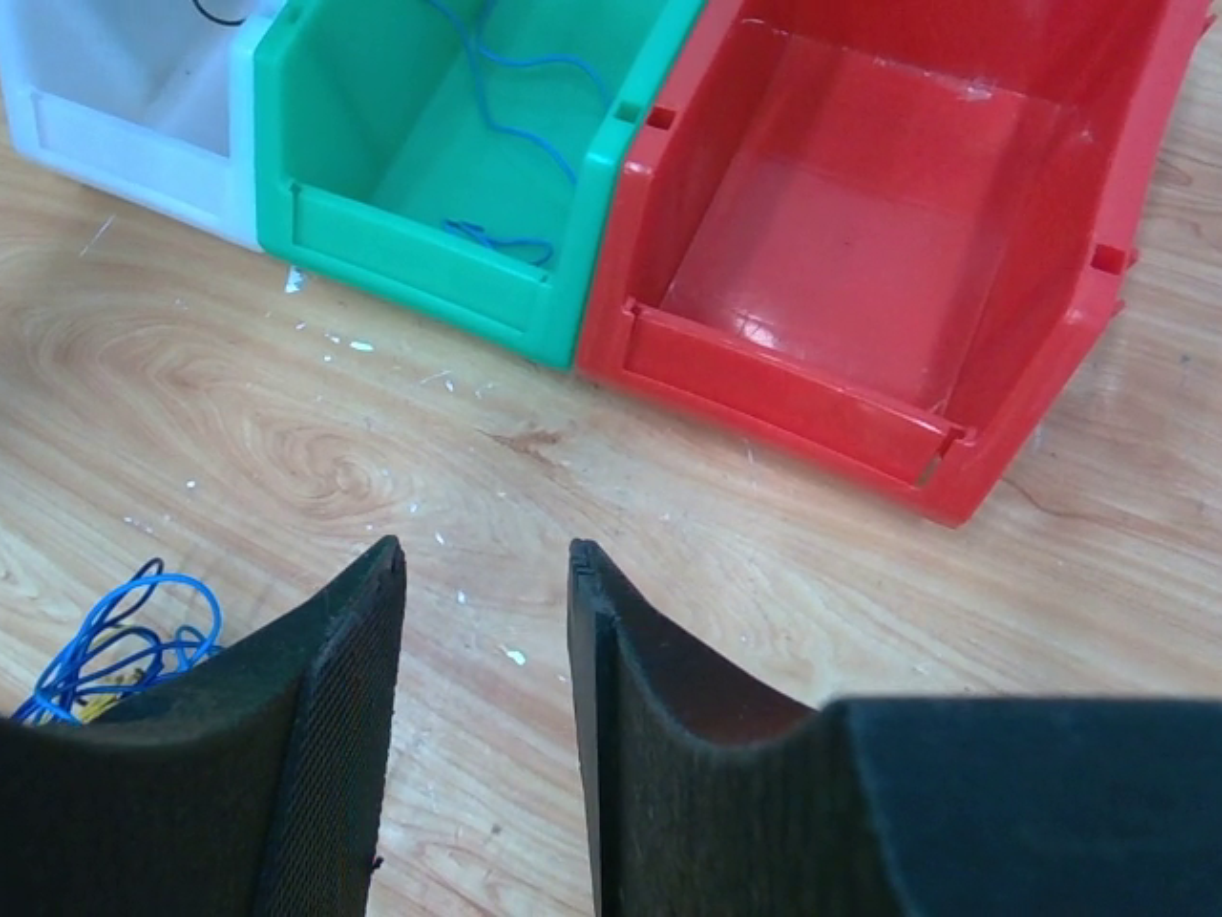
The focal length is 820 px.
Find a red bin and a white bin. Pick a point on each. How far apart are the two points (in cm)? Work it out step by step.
Red bin: pixel (869, 253), depth ≈ 28.1 cm
White bin: pixel (126, 77), depth ≈ 33.9 cm
Difference in the image plane ≈ 29.7 cm
Depth difference = 33.9 - 28.1 = 5.8 cm
Distance = √(difference in the image plane² + depth difference²) = √(29.7² + 5.8²) = 30.3 cm
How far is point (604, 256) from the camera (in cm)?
23.1
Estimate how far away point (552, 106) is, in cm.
32.0
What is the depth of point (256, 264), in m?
0.321
